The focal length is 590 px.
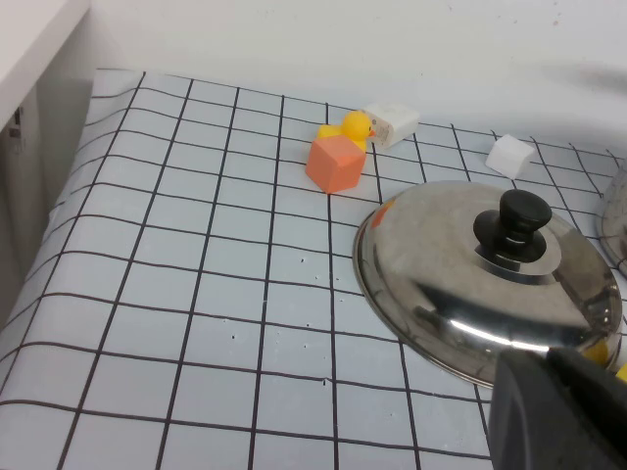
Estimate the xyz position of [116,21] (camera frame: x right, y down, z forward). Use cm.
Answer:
(-20.4, -23.4, 62.8)

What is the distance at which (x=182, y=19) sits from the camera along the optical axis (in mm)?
627

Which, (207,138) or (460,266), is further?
(207,138)

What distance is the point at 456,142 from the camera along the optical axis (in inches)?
25.97

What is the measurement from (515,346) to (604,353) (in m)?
0.08

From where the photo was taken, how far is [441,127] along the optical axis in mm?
681

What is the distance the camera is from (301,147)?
0.58m

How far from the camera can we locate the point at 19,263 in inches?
29.75

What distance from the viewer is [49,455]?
29.5 cm

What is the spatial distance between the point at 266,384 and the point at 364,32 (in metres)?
0.43

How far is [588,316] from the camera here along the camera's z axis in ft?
1.34

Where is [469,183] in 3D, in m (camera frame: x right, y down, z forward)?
(0.145, -0.054, 0.540)

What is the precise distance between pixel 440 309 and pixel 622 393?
0.30 m

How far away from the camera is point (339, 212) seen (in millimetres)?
509

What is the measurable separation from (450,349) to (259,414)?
0.13 meters

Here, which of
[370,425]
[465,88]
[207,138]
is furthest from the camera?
[465,88]

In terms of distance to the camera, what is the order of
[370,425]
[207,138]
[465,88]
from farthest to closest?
[465,88], [207,138], [370,425]

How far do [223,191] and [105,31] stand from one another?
269mm

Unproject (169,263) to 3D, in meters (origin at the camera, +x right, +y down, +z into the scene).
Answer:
(-0.099, 0.015, 0.418)

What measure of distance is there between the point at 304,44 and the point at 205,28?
4.19 inches

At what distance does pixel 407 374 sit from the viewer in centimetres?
38.3

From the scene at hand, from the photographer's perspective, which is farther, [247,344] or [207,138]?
[207,138]
